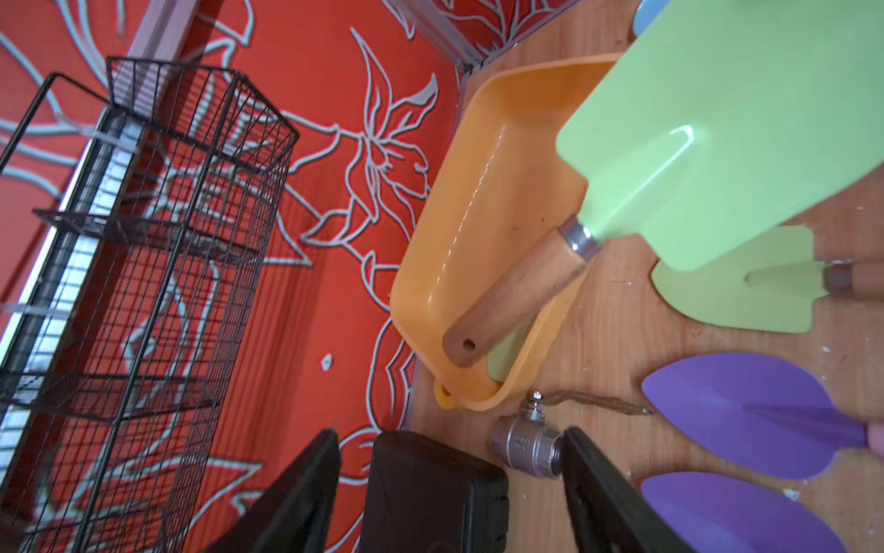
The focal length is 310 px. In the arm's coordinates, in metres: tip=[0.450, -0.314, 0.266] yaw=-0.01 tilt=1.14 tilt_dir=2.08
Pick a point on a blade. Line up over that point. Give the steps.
Blade: at (747, 404)
Where the gripper would land: (677, 429)
Offset right in the picture ~ 0.047 m
Offset up in the picture ~ 0.015 m
Picture right, in the arm's axes = (cos(yaw), sin(yaw)) = (cos(-0.01), sin(-0.01)) = (1.000, -0.010)
Picture up, in the arm's axes = (-sin(yaw), cos(yaw)) = (0.010, 1.000)
Move = offset right * picture right + offset up * picture up = 0.047 * (1.000, -0.010) + 0.015 * (0.010, 1.000) = (0.047, 0.015) m
Goal = tip + move = (0.450, -0.314) + (0.047, 0.015) = (0.497, -0.299) m
Distance to move = sqrt(0.047**2 + 0.015**2) = 0.049 m
Lined up before the move (within 0.02 m)? 0.049 >= 0.02, so no
